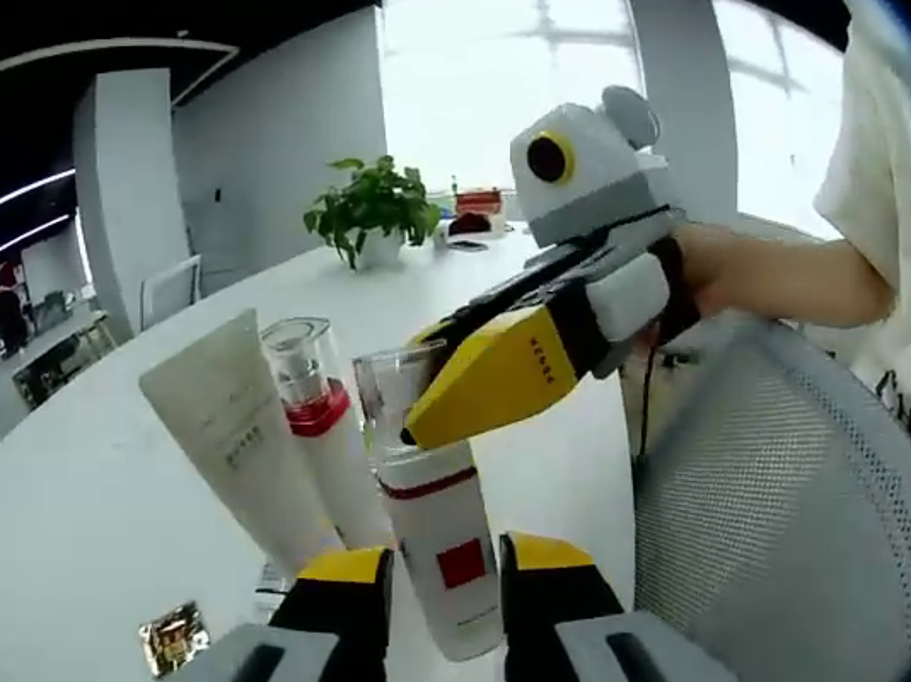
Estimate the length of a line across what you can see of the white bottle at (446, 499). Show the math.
Real size ≈ 2.7 cm
Endpoints: (389, 515), (480, 491)
Size in pixels = √((480 − 389)² + (515 − 491)²) = 94 px
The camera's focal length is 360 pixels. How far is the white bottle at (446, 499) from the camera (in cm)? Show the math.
Distance from the camera = focal length × real size ÷ size in pixels = 360 × 2.7 ÷ 94 = 10.3 cm
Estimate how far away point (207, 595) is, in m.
0.187
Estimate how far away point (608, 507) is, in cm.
24.1
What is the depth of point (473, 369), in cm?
8.9
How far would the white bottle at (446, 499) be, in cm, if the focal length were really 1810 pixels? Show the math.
Distance from the camera = focal length × real size ÷ size in pixels = 1810 × 2.7 ÷ 94 = 52.0 cm
